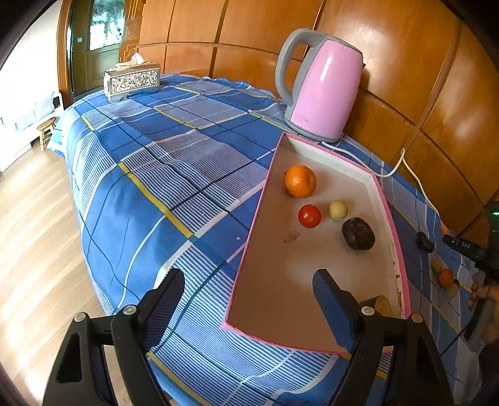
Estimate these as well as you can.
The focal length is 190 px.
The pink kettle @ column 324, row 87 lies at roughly 11.6 inches from the camera.
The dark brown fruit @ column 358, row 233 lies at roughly 7.5 inches from the camera.
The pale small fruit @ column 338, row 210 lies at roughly 8.4 inches from the camera.
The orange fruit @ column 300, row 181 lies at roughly 8.4 inches from the camera.
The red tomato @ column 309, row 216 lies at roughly 7.6 inches from the camera.
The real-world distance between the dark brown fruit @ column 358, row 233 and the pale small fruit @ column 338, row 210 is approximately 1.5 inches.
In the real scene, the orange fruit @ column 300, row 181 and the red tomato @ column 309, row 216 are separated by 1.8 inches, point to point.
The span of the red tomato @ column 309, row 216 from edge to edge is 1.0 inches.
